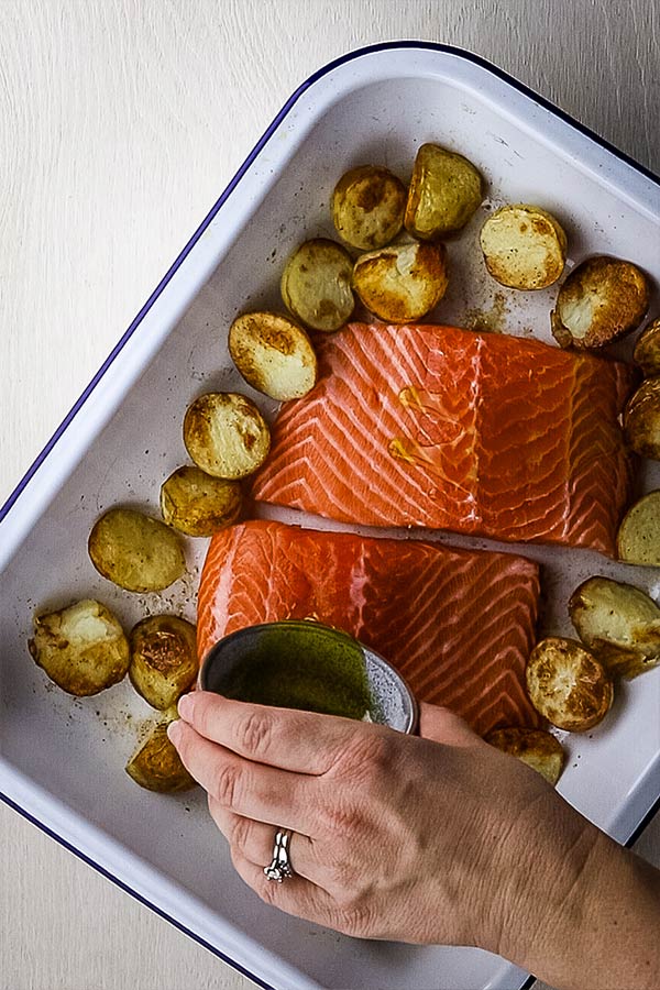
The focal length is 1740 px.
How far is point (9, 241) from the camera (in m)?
0.735
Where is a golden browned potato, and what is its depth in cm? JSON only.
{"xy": [80, 647], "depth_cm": 70.4}
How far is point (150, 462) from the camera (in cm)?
71.0
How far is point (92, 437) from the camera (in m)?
0.673
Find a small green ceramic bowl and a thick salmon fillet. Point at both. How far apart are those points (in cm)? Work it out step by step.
Small green ceramic bowl: pixel (309, 672), depth ≈ 64.3 cm
Thick salmon fillet: pixel (458, 436), depth ≈ 70.3 cm
Difference in the image plane ≈ 10.7 cm
Depth difference = 70.3 − 64.3 = 6.0 cm
Straight-line distance = √(difference in the image plane² + depth difference²) = √(10.7² + 6.0²) = 12.3 cm
